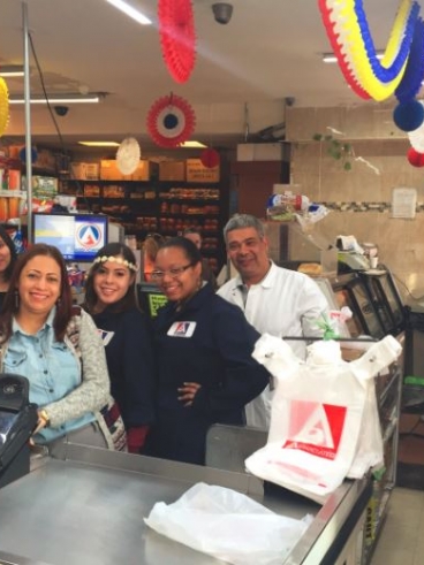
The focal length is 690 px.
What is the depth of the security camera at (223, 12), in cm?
535.2
